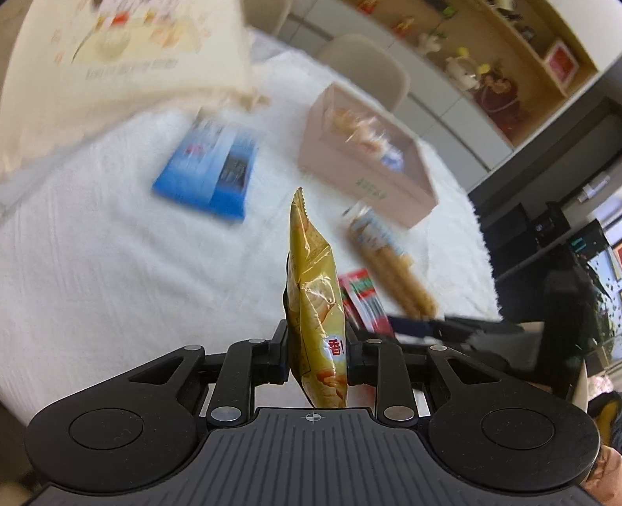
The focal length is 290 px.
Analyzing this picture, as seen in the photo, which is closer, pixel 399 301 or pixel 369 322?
pixel 369 322

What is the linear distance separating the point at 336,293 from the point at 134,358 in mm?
156

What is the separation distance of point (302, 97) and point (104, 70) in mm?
370

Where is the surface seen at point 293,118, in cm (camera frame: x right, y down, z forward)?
(-2.9, -21.9, 44.0)

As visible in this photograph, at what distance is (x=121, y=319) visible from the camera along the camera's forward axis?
176 mm

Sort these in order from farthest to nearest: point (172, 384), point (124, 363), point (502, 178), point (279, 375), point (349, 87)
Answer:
1. point (502, 178)
2. point (349, 87)
3. point (124, 363)
4. point (279, 375)
5. point (172, 384)

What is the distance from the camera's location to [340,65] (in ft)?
3.240

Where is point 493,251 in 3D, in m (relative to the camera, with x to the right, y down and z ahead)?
(1.456, -0.016, 1.999)

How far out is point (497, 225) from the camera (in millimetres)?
2050

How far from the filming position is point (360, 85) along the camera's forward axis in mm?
1019

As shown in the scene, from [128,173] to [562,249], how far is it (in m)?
2.579

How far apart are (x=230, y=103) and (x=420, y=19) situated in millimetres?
1427

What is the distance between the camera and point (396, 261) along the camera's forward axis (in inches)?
13.12

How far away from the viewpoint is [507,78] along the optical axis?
112.6cm

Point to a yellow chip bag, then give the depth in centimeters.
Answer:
[315, 281], 11.1 centimeters

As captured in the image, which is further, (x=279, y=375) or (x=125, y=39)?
(x=125, y=39)

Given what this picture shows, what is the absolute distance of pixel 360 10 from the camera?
3.667 feet

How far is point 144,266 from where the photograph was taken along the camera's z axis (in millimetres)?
206
